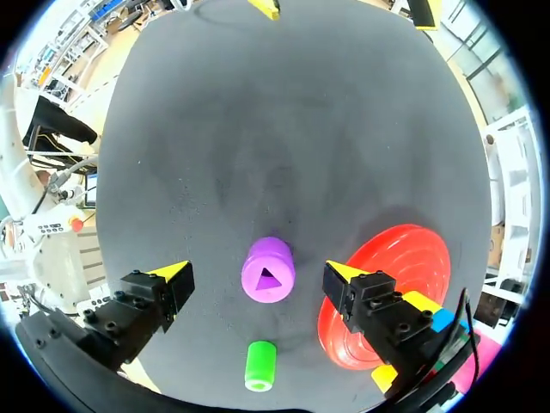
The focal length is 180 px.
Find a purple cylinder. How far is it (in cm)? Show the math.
Location: (268, 274)
Endpoints: (242, 269), (294, 269)
Apparent size = 294 - 242 = 52 px
Actual size: about 2.7 cm
Distance = focal length * actual size / apparent size = 180 * 2.7 / 52 = 9.3 cm
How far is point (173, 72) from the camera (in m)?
0.161
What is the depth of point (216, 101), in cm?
15.3
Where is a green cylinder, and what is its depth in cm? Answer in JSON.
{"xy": [262, 352], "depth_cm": 12.1}
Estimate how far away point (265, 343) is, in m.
0.133
